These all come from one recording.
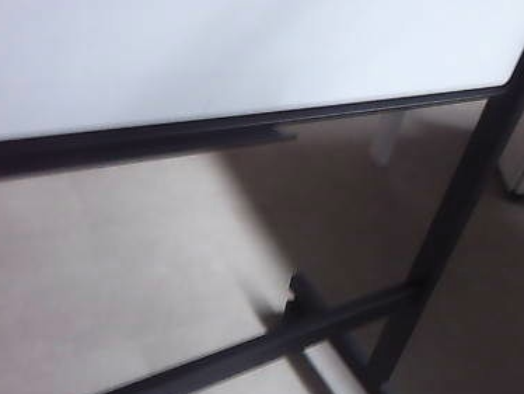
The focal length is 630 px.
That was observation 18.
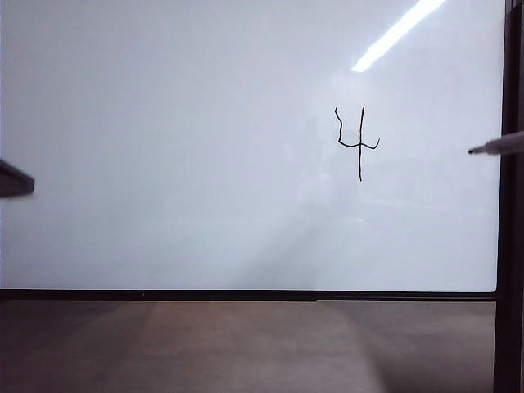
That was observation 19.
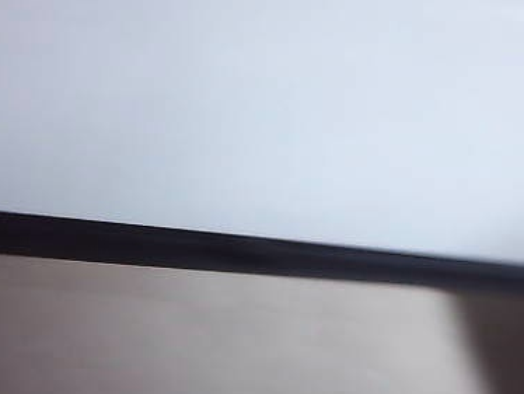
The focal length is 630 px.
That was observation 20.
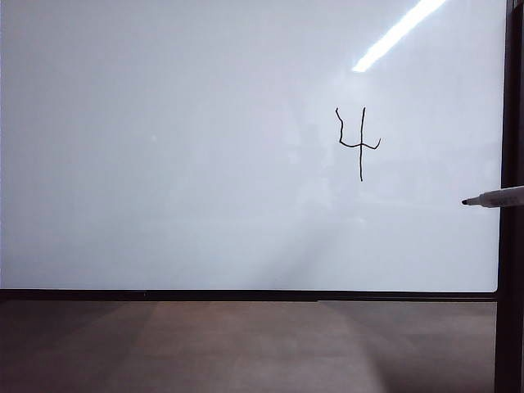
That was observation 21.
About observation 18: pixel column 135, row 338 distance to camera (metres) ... 1.26
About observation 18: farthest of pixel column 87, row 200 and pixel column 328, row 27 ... pixel column 87, row 200
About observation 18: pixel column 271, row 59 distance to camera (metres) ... 0.52
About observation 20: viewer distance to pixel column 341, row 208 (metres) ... 0.47
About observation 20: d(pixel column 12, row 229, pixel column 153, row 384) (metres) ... 0.91
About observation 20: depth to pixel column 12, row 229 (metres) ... 0.45
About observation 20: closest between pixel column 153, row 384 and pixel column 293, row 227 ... pixel column 293, row 227
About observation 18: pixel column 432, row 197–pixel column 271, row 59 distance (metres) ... 1.34
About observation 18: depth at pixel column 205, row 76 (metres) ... 0.50
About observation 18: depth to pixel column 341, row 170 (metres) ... 1.80
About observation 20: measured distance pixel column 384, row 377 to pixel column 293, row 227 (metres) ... 1.02
